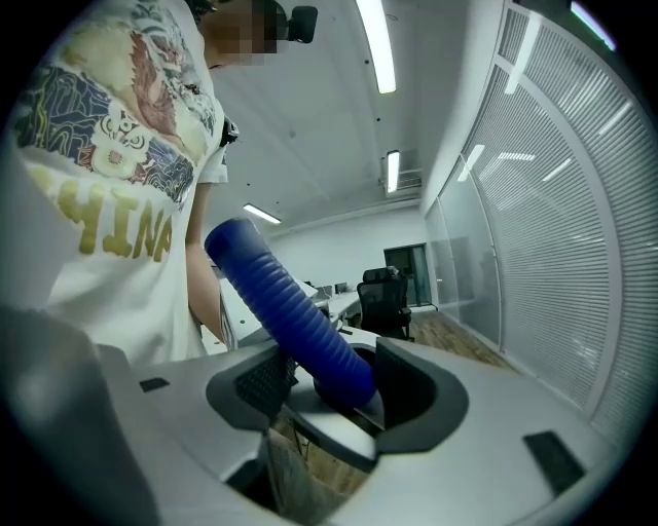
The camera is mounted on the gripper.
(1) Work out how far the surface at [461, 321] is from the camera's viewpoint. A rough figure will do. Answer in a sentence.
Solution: The camera is 2.2 m from the surface at [461, 321].
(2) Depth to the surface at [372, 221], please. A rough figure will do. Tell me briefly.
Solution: 4.4 m, roughly.
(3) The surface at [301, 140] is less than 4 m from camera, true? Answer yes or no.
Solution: yes
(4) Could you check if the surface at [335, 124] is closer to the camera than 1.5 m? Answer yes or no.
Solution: no
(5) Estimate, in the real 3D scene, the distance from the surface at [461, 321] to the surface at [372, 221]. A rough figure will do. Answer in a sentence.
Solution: That's roughly 3.4 m.
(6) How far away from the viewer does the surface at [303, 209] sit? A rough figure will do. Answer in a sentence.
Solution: The surface at [303, 209] sits about 4.8 m away.
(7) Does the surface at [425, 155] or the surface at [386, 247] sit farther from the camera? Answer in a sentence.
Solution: The more distant is the surface at [386, 247].
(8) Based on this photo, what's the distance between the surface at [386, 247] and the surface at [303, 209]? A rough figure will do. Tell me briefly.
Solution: Approximately 2.8 m.
